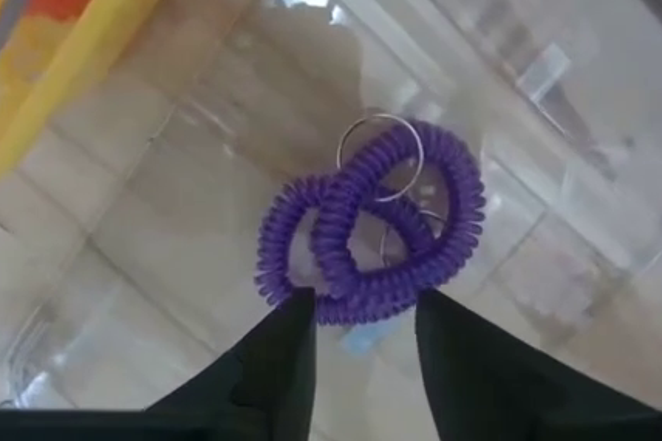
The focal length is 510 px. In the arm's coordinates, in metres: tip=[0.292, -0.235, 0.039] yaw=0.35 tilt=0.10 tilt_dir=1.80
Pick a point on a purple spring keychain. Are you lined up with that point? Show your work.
Purple spring keychain: pixel (370, 294)
Going straight down, the gripper lands at: (359, 260)
Gap right in the image ≈ 0.003 m
Gap up in the image ≈ -0.010 m
Image right, in the arm's axes = (cos(yaw), sin(yaw)) = (cos(0.35), sin(0.35)) = (0.939, 0.343)
Image up, in the arm's axes = (-sin(yaw), cos(yaw)) = (-0.343, 0.939)
Move = gap right · image right + gap up · image up = 0.003 · (0.939, 0.343) + (-0.010) · (-0.343, 0.939) = (0.006, -0.008) m
New position = tip + move = (0.292, -0.235) + (0.006, -0.008) = (0.298, -0.243) m
Length of the move = √(0.006² + (-0.008)²) = 0.010 m
Lined up (within 0.02 m)? 0.010 < 0.02, so yes
